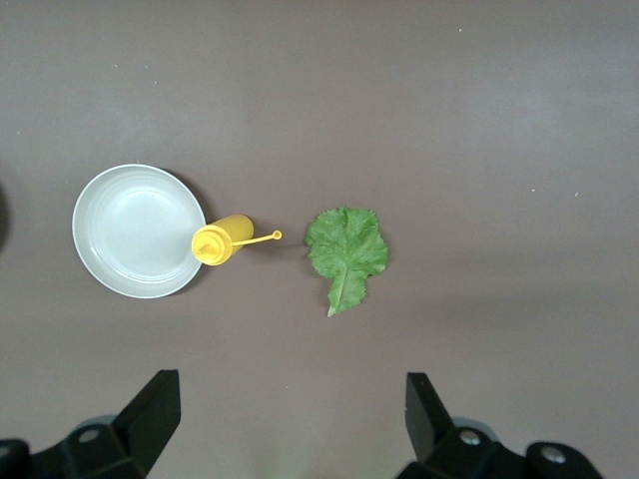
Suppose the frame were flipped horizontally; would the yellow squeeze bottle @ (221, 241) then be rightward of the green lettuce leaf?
Yes
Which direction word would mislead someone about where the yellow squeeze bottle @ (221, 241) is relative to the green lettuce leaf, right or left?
Right
